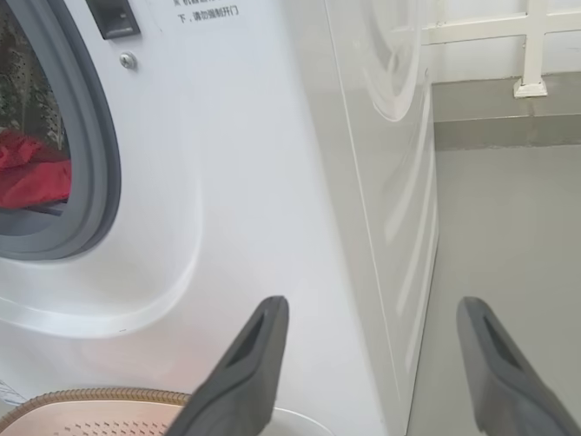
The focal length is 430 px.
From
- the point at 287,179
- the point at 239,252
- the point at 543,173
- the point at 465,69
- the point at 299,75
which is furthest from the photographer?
the point at 465,69

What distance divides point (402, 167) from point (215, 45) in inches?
8.65

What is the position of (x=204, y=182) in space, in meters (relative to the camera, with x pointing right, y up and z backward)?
(-0.046, 0.019, -0.243)

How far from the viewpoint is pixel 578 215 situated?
608 mm

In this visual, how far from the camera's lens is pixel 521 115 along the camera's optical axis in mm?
757

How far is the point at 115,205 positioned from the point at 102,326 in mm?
149

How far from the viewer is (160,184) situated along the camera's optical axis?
0.282 metres

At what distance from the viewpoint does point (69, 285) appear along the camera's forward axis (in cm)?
40.5

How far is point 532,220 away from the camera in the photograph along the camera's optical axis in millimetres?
629

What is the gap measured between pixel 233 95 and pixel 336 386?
233 mm

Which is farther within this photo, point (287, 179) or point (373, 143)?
point (373, 143)

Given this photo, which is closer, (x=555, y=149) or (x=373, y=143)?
(x=373, y=143)

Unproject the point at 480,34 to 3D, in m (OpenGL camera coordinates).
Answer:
(0.359, 0.350, -0.771)

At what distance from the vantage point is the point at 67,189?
1.427 ft

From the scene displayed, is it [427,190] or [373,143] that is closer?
[373,143]

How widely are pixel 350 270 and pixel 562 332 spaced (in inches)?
15.17

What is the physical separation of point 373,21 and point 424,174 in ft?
0.754

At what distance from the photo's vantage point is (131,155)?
27.7 centimetres

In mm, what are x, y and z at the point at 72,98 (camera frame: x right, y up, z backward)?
(-121, 67, -261)

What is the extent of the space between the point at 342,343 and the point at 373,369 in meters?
0.038

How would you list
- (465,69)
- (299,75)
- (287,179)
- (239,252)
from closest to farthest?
(299,75)
(287,179)
(239,252)
(465,69)

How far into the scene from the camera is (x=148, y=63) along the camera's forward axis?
22.9cm

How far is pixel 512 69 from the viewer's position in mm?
816
